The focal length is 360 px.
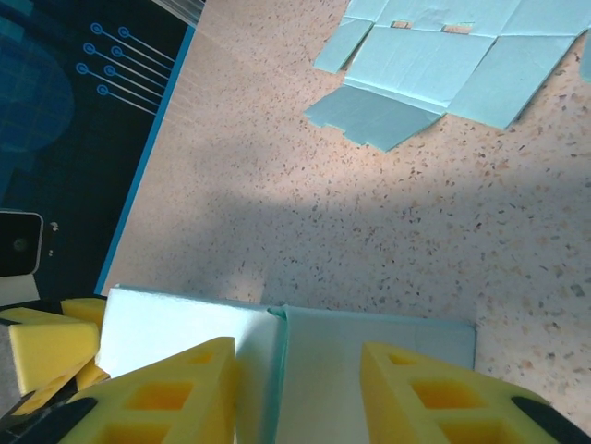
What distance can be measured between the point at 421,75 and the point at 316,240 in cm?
11.8

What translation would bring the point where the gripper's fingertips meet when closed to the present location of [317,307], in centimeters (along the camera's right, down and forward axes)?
(1.1, 1.5, 12.9)

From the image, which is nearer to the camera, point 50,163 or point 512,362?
point 512,362

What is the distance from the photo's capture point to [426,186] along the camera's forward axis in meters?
0.188

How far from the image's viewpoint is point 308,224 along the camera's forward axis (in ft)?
0.819

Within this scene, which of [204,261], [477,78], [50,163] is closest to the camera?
[477,78]

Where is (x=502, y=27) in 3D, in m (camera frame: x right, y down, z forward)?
(0.102, -0.098, 0.178)

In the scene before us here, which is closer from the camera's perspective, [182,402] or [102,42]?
[182,402]

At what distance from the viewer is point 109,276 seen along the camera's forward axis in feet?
1.945

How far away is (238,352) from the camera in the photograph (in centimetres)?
9.6

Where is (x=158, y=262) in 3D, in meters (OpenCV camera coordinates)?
(-0.170, 0.045, 0.442)

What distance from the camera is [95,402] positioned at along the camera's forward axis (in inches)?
2.46

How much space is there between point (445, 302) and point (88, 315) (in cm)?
20.2

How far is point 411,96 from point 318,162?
3.10 inches

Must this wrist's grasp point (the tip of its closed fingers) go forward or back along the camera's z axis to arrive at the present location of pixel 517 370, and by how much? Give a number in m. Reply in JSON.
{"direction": "forward", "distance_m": 0.042}

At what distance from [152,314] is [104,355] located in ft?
0.179

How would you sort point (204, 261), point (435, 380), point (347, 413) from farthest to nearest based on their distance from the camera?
point (204, 261), point (347, 413), point (435, 380)

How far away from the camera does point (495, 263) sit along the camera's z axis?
0.152 m

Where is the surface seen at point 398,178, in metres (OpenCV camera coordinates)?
(0.057, -0.027, 0.203)

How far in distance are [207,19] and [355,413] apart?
0.641 meters

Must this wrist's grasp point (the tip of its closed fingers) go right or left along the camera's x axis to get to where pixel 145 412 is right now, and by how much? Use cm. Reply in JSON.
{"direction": "left", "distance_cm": 2.7}

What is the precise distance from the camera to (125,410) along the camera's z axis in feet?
0.199

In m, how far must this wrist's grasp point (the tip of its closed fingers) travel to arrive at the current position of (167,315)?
0.069

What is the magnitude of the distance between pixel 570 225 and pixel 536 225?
0.036 feet

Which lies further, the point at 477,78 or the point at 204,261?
the point at 204,261

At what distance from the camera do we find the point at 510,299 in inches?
5.66

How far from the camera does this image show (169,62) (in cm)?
69.5
